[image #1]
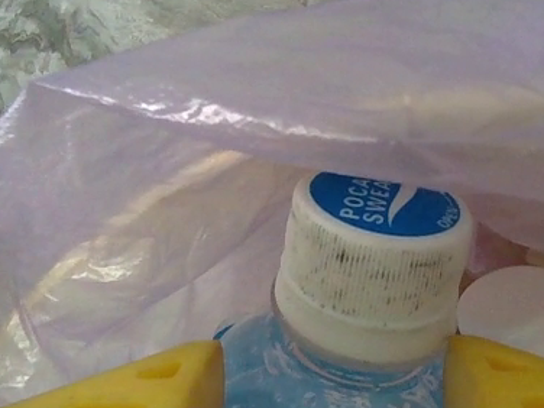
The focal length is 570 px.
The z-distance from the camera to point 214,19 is 47.7 cm.
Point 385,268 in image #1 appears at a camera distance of 7.7 cm.
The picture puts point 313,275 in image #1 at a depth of 8.2 cm.
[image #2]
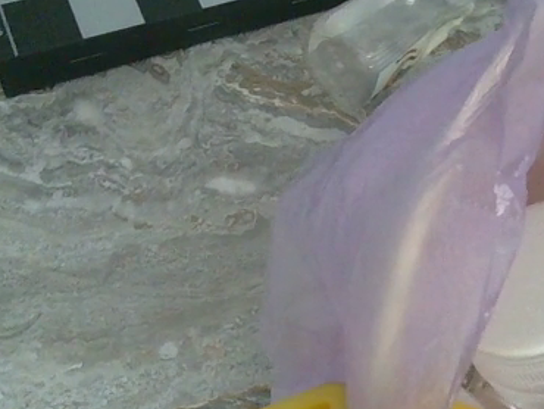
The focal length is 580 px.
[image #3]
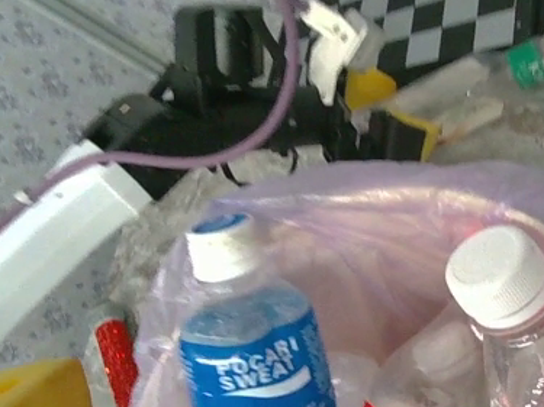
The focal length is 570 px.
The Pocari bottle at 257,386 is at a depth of 23.7 cm.
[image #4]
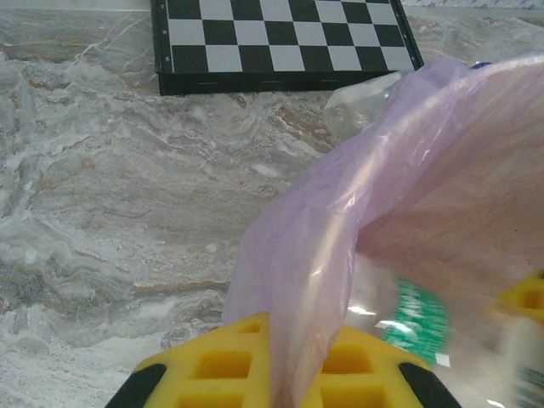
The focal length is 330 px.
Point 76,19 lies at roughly 42.5 cm from the camera.
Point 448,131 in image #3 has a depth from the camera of 54.2 cm.
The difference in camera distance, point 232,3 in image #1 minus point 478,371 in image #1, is 39.1 cm.
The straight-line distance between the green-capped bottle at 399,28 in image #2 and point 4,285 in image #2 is 30.6 cm.
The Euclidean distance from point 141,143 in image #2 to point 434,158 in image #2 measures 34.9 cm.
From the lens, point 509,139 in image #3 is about 52.2 cm away.
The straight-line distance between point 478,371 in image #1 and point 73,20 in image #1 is 58.6 cm.
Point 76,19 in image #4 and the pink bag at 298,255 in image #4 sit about 50.5 cm from each other.
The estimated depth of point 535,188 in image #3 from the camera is 19.2 cm.
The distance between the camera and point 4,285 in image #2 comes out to 37.3 cm.
